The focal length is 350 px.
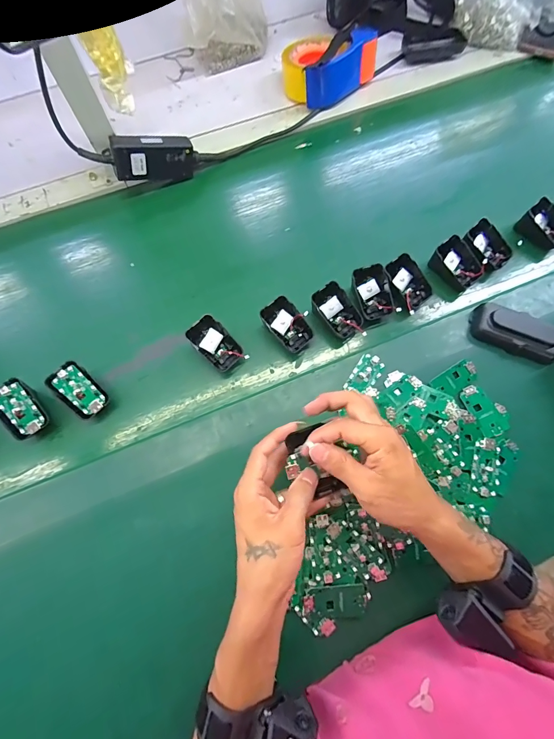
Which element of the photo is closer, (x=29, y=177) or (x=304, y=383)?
(x=304, y=383)

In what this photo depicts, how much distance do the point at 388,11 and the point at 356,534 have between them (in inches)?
37.17

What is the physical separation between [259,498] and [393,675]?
0.609 ft

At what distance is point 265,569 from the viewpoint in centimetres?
26.9

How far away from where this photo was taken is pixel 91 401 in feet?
1.389

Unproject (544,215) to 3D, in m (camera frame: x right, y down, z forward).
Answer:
(0.386, -0.222, 0.504)

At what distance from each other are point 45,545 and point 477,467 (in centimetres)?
50.4

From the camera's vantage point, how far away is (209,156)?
21.99 inches

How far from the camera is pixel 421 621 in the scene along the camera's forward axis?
35.5 cm

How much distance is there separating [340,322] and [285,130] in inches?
15.06

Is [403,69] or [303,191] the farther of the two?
[403,69]

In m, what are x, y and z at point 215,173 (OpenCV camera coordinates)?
(-0.104, -0.330, 0.587)

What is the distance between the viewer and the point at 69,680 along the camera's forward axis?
35.4 cm

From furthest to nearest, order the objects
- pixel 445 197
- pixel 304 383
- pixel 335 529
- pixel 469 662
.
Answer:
pixel 445 197 > pixel 304 383 > pixel 335 529 > pixel 469 662

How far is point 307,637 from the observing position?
357 mm

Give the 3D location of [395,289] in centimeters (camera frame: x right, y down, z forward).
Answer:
(15.8, -10.6, 46.2)

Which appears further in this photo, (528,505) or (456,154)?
(456,154)

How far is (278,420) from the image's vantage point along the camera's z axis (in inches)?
16.80

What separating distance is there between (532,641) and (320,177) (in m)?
0.630

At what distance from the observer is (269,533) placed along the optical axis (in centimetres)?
28.2

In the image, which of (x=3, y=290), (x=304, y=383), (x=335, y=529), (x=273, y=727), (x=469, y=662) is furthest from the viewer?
(x=3, y=290)

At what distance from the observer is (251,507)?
29.5 centimetres

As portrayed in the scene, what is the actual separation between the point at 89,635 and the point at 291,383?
0.346 metres
